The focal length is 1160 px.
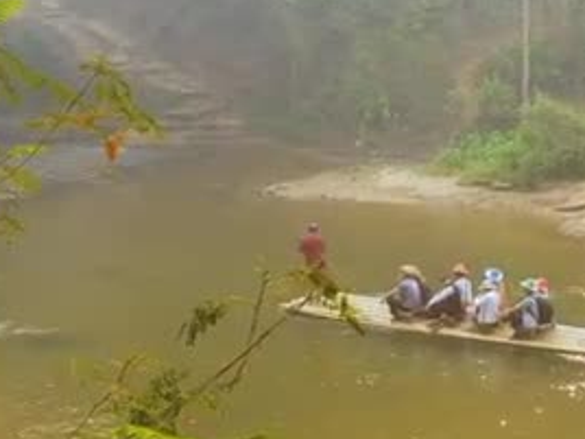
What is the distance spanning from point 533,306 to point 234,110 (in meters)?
24.9

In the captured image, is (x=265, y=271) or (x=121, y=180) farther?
(x=121, y=180)

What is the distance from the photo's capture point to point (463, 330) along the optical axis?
1518 cm

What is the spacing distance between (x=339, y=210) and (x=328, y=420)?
1389 cm

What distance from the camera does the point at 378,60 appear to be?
35552 mm

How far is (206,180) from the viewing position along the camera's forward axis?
31009 mm

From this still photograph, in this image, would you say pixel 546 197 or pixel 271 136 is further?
pixel 271 136

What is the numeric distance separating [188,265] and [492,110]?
518 inches

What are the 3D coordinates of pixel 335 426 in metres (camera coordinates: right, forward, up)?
(0.46, 12.58, -2.24)

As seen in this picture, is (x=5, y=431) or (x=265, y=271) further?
(x=5, y=431)

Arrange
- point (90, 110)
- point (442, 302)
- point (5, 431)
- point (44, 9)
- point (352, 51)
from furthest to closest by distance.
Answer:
point (44, 9), point (352, 51), point (442, 302), point (5, 431), point (90, 110)

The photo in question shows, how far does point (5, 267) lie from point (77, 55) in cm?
1942

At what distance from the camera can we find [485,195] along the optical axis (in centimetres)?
2667

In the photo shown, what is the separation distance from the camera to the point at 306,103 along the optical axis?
37.1 m

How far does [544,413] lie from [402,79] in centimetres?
2358

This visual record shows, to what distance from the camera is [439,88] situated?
1381 inches

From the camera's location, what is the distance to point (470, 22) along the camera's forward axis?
38.2 meters

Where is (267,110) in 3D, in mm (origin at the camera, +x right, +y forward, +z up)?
(-806, 38347, 3574)

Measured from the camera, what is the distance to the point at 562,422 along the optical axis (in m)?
12.3

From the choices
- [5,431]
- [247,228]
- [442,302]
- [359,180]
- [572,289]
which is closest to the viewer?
[5,431]

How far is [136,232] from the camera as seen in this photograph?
81.4 ft

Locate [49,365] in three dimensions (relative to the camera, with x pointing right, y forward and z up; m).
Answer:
(-3.09, 15.16, -1.87)

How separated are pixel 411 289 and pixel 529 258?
5.85 meters
